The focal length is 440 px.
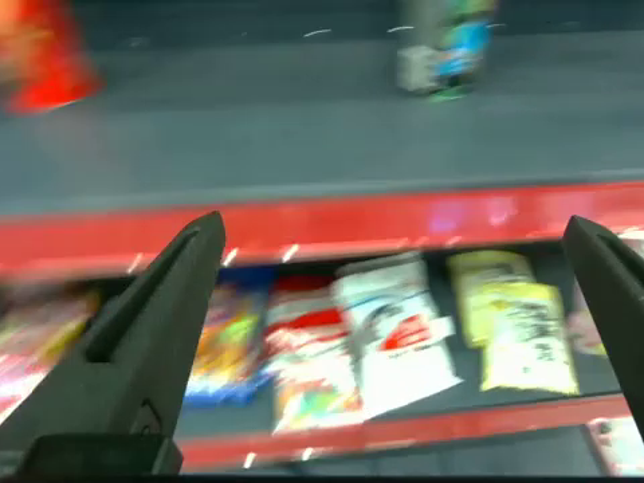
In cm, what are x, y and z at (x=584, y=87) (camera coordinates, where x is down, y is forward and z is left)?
(-15.5, 42.1, -26.4)

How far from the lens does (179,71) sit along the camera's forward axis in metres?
0.500

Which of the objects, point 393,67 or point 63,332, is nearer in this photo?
point 393,67

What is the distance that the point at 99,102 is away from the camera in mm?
458

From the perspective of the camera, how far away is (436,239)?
12.95 inches

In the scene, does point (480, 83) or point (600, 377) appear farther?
point (600, 377)

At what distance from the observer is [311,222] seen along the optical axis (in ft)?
1.062

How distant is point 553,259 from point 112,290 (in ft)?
2.642

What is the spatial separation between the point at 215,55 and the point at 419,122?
0.903 ft

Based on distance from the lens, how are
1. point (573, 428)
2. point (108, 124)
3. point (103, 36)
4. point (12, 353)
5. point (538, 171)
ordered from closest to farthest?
point (538, 171), point (108, 124), point (103, 36), point (12, 353), point (573, 428)

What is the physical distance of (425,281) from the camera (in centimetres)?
78.0

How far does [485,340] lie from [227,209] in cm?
51.2

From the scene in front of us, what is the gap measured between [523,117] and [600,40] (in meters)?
0.242

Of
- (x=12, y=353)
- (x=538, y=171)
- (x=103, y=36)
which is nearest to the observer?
(x=538, y=171)

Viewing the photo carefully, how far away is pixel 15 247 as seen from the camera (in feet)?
1.083

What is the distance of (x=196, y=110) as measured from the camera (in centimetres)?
43.1

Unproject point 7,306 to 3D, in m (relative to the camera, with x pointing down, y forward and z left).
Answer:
(0.112, 0.800, 0.533)

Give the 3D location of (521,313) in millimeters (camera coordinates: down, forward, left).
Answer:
(118, 692, -327)

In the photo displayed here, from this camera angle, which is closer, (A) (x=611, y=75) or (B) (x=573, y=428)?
(A) (x=611, y=75)

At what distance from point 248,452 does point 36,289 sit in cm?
48.9

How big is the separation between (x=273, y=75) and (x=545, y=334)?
0.552 metres

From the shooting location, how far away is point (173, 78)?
0.489m

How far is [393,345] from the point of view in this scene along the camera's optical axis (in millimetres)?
654
